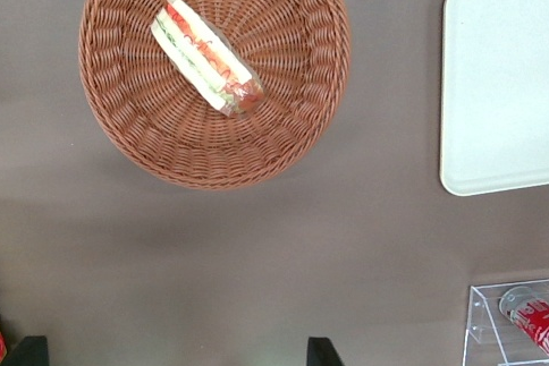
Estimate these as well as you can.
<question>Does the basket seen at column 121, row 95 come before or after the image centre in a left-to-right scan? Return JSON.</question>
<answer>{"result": "before"}</answer>
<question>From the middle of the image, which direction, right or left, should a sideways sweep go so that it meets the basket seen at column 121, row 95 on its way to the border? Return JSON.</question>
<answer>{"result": "left"}</answer>
